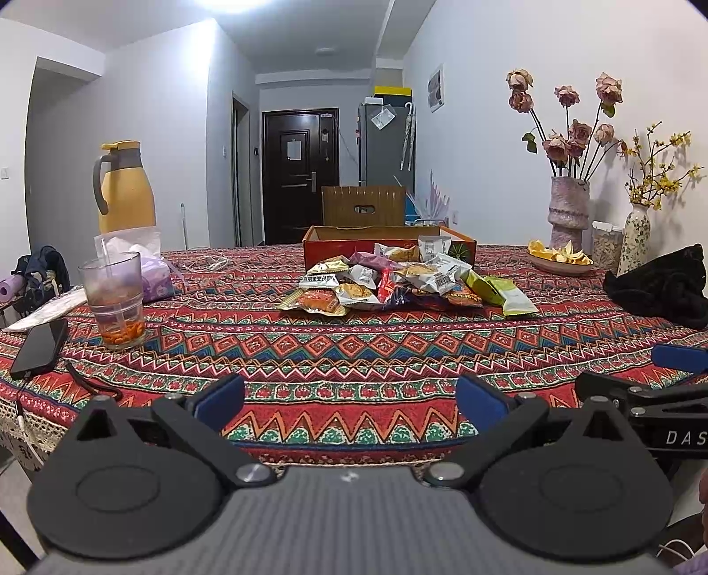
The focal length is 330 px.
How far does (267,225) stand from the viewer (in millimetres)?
5048

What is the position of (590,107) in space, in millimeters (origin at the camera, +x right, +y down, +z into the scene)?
(761, -585, 745)

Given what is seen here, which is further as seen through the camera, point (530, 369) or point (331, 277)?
point (331, 277)

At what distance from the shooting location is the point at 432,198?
2.70 meters

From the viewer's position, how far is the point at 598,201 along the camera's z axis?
80.2 centimetres

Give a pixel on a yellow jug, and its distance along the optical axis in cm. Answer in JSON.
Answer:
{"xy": [126, 188], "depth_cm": 55.3}

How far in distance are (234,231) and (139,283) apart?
3646 mm

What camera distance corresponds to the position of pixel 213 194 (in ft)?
9.74

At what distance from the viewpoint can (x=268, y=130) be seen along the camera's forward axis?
181.72 inches

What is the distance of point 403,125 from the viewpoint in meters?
3.11

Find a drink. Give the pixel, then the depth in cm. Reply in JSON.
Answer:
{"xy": [117, 301], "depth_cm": 31.5}

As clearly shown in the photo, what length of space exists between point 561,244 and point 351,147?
450.7cm

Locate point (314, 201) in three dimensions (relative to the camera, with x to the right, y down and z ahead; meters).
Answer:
(-0.618, -1.332, 5.018)

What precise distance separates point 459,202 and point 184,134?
8.140ft

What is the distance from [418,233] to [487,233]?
41.35 inches

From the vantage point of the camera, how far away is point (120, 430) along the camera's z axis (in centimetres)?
6.2

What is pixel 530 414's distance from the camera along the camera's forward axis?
79mm

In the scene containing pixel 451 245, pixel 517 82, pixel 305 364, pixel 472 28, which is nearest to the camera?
pixel 305 364

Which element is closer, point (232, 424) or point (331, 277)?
point (232, 424)

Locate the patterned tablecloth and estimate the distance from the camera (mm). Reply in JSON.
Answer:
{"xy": [354, 350], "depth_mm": 350}

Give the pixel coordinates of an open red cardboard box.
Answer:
(327, 250)

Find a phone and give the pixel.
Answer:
(41, 346)

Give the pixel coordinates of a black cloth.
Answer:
(660, 288)
